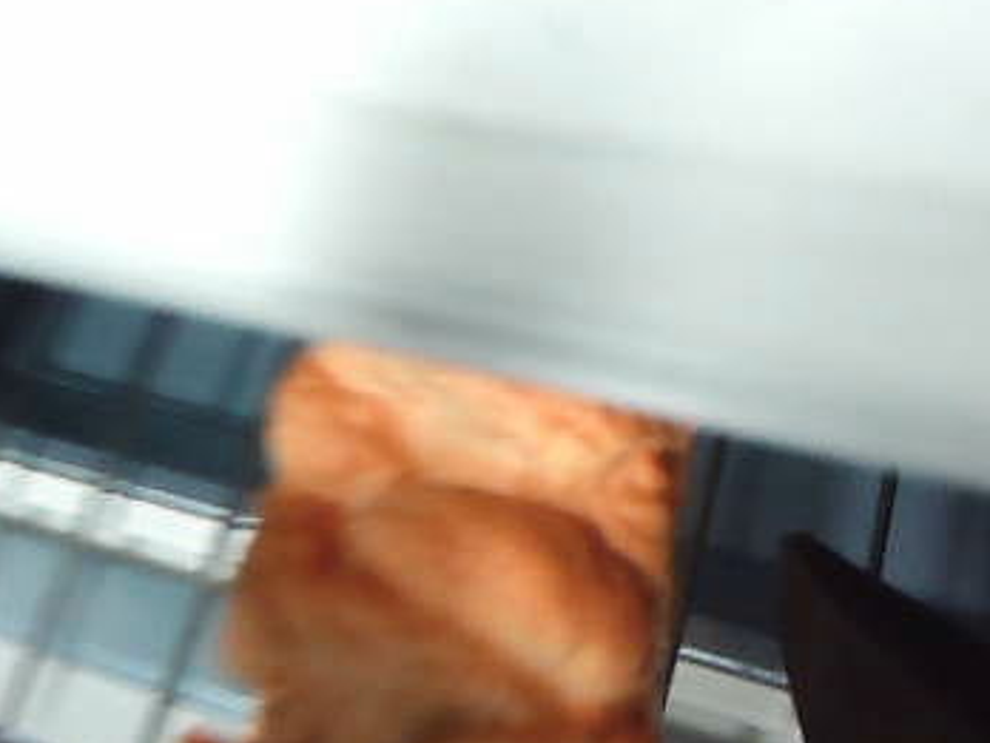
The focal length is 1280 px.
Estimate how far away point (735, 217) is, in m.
0.068
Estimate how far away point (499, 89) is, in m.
0.071
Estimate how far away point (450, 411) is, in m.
0.101
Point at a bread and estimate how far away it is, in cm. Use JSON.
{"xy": [445, 710], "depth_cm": 9.1}
